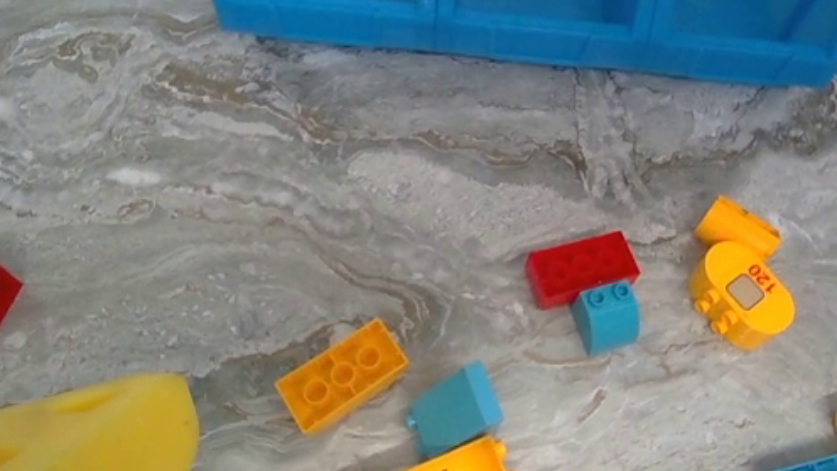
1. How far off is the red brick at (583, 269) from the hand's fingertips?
Something like 31.7 centimetres.
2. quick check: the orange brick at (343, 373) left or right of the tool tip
Left, I think.
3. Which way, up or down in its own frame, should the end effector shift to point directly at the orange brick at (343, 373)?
Move the gripper down.
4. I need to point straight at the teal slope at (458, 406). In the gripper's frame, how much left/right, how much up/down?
Move the gripper 2.9 centimetres to the left and 18.4 centimetres down.
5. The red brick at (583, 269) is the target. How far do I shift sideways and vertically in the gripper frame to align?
To center the red brick at (583, 269) on the tool axis, the gripper moves 4.2 centimetres to the right and 16.2 centimetres down.
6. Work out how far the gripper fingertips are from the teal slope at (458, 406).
Distance is 26.0 centimetres.
